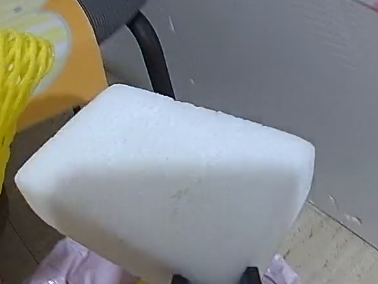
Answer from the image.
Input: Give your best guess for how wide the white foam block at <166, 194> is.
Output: about 6.8 centimeters
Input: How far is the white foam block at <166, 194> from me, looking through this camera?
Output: about 13.2 centimeters
